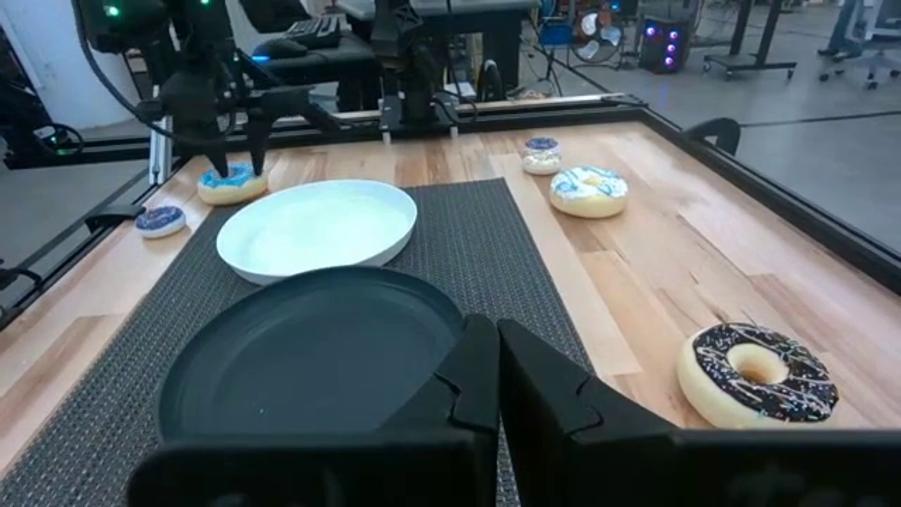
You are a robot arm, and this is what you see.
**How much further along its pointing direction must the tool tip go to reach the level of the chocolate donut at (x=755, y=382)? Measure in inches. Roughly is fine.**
5

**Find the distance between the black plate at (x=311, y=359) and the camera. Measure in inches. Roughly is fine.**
13

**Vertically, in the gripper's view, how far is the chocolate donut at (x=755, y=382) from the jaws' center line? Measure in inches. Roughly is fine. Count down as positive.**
4

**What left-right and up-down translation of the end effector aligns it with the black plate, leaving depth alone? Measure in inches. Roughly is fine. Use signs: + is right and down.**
(-4, 5)

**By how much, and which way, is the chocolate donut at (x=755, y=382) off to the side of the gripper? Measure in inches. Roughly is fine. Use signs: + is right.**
7

